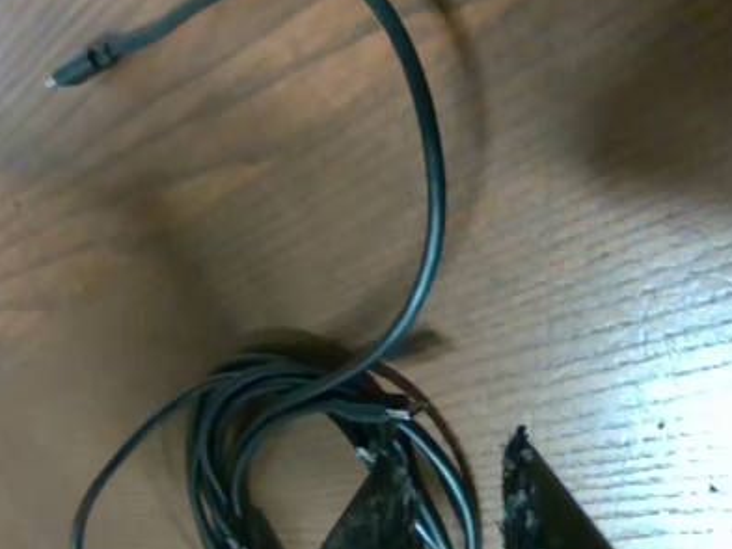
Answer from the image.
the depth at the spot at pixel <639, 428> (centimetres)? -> 14.7 centimeters
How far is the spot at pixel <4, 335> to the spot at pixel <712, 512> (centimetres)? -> 35.4 centimeters
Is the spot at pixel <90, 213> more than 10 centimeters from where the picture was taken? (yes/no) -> yes
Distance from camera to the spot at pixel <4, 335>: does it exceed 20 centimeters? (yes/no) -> yes
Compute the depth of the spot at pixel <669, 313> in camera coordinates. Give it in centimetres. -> 13.6 centimeters
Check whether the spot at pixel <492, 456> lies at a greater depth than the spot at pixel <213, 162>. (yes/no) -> no
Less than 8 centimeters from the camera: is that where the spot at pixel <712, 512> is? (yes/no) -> no
